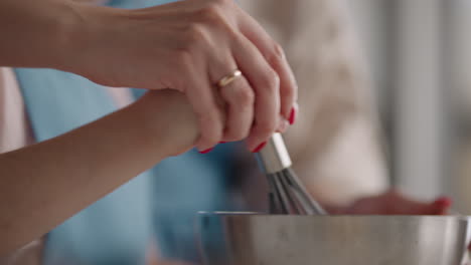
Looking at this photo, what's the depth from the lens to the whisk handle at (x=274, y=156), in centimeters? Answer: ~62.9 centimetres.
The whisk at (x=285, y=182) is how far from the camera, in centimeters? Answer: ~64.1 centimetres.
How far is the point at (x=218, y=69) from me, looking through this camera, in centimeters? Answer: ~57.5 centimetres.
